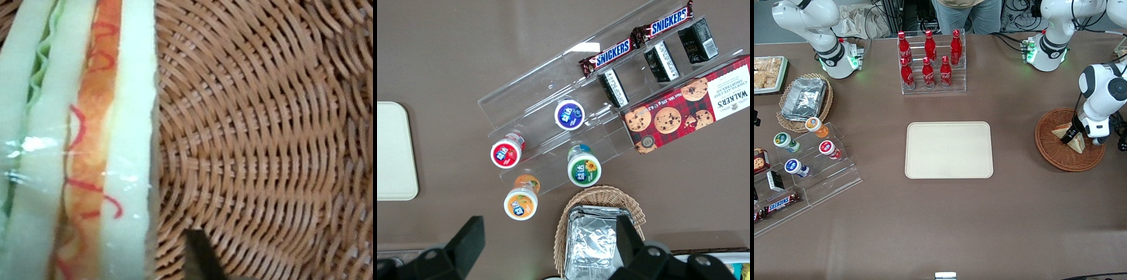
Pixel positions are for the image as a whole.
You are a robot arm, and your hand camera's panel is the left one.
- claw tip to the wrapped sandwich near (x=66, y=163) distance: 5.5cm
